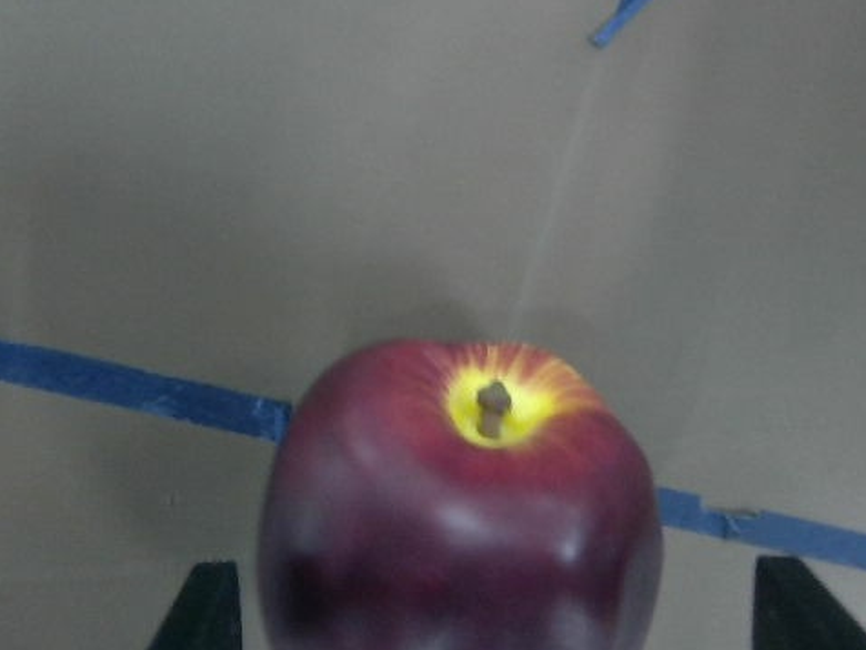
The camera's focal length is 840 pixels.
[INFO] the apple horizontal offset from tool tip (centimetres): 0.6 to the left
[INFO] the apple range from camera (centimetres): 15.0
